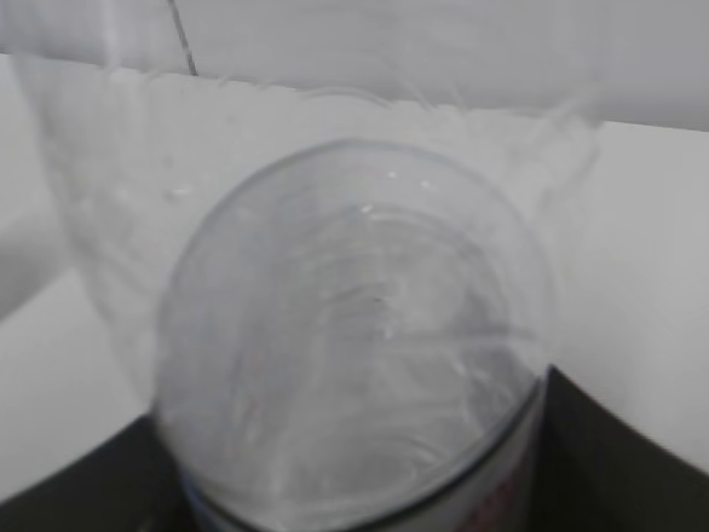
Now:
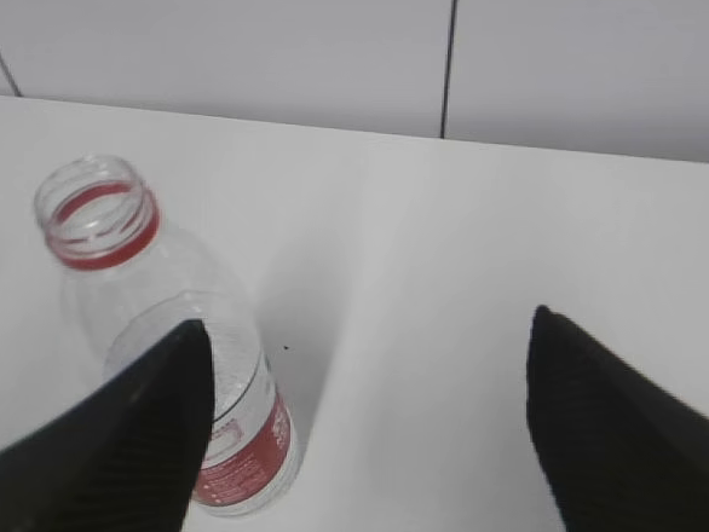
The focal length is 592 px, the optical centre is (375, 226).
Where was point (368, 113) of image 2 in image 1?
[634, 98]
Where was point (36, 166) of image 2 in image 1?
[183, 143]
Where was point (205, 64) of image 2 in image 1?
[404, 29]
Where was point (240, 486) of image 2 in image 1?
out of view
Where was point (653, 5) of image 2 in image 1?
out of view
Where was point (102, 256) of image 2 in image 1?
out of view
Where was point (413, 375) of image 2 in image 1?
out of view
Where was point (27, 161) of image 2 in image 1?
[175, 138]
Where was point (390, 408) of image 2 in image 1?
out of view
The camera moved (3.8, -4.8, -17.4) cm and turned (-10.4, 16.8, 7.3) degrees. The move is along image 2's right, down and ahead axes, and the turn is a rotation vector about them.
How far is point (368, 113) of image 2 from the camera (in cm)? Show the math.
Same point in image 1: (634, 98)
Lens distortion: small
With the camera's turn undone = (634, 98) rotated by (10.4, -16.8, -7.3) degrees = (431, -27)
Disparity in y = -27 - 113 = -140 px
Pixels from centre = -27 - 226 = -253 px
Depth = (focal length * move down - pixels from centre * move ahead) / disparity = (592 * (-4.8) - (-253) * (-17.4)) / (-140) = (-2841.6 - 4402.2) / (-140) = -7243.8 / (-140) = 51.7 cm
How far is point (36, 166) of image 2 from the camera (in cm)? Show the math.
Same point in image 1: (183, 143)
Lens distortion: small
With the camera's turn undone = (183, 143) rotated by (10.4, -16.8, -7.3) degrees = (-70, 49)
Disparity in y = 49 - 166 = -117 px
Pixels from centre = 49 - 226 = -177 px
Depth = (focal length * move down - pixels from centre * move ahead) / disparity = (592 * (-4.8) - (-177) * (-17.4)) / (-117) = (-2841.6 - 3079.8) / (-117) = -5921.4 / (-117) = 50.6 cm
